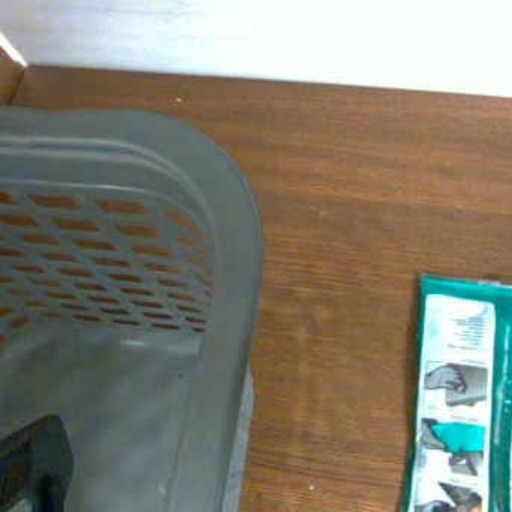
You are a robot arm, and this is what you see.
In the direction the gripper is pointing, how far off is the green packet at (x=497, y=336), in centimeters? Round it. 28
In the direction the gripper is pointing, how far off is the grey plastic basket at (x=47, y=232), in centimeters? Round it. 18
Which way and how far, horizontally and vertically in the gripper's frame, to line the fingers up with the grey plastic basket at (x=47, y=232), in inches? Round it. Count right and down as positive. (-6, +1)
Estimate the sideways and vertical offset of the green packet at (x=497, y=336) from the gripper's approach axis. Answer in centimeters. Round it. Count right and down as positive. (+16, +17)
